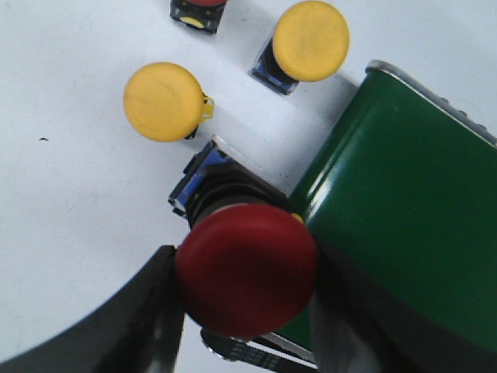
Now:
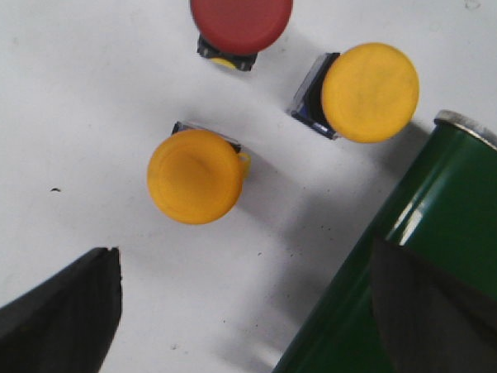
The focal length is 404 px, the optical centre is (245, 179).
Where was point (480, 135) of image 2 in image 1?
[399, 77]
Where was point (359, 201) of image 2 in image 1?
[311, 152]
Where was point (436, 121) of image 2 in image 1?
[366, 69]
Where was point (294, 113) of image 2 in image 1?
[254, 71]
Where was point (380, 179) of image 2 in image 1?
[328, 133]
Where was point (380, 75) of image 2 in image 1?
[317, 25]
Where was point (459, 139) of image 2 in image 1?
[383, 82]
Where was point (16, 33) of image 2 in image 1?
out of view
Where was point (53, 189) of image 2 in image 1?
[41, 139]
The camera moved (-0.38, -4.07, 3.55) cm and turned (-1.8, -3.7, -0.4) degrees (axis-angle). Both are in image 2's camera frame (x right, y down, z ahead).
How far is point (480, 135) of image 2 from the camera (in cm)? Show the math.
Match in image 1: (399, 77)
Lens distortion: small
Corrected for the turn = (399, 77) rotated by (1.8, 3.7, 0.4) degrees = (432, 62)
Parallax in y = 62 - 135 = -73 px
Pixels from centre = 62 - 179 = -117 px
Depth = (focal length · move down - pixels from centre · move ahead) / parallax = (404 · (-4.07) - (-117) · 3.55) / (-73) = (-1644.28 - (-415.35)) / (-73) = -1228.93 / (-73) = 16.8 cm
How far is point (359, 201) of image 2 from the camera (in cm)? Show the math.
Match in image 1: (311, 152)
Lens distortion: small
Corrected for the turn = (311, 152) rotated by (1.8, 3.7, 0.4) degrees = (339, 139)
Parallax in y = 139 - 201 = -62 px
Pixels from centre = 139 - 179 = -40 px
Depth = (focal length · move down - pixels from centre · move ahead) / parallax = (404 · (-4.07) - (-40) · 3.55) / (-62) = (-1644.28 - (-142)) / (-62) = -1502.28 / (-62) = 24.2 cm
